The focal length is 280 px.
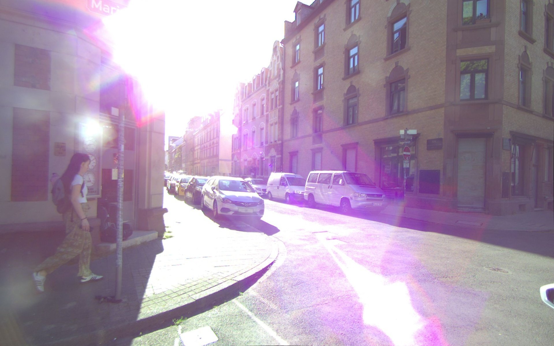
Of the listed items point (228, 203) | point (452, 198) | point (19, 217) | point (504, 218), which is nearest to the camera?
point (19, 217)

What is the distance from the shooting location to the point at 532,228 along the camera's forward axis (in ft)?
31.8

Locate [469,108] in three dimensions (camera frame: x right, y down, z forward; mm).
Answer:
(8502, -2845, 12674)

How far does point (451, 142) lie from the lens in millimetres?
12870

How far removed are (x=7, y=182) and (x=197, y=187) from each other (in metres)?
10.7

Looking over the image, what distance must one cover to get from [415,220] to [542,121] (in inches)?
429

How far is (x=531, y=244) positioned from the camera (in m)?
6.89

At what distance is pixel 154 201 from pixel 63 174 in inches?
121

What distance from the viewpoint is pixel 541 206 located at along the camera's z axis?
15.1m

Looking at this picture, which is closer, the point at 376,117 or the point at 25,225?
the point at 25,225

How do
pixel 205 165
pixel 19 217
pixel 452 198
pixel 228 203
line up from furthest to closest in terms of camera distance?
pixel 205 165, pixel 452 198, pixel 228 203, pixel 19 217

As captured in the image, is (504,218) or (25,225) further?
(504,218)

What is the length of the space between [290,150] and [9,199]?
22.5 m

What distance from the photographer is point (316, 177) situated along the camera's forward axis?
48.3 ft

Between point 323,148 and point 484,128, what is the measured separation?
1088 centimetres

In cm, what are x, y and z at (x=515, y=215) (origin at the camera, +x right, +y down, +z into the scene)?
(968, 161, 1165)

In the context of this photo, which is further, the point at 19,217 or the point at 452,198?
the point at 452,198

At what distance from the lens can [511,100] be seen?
42.6ft

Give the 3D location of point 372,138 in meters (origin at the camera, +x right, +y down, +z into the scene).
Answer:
(5.53, -2.10, 16.82)

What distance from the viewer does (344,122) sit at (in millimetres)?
19638

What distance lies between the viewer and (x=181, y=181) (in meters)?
19.0

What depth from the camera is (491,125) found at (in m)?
12.3

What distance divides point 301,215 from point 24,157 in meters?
8.35
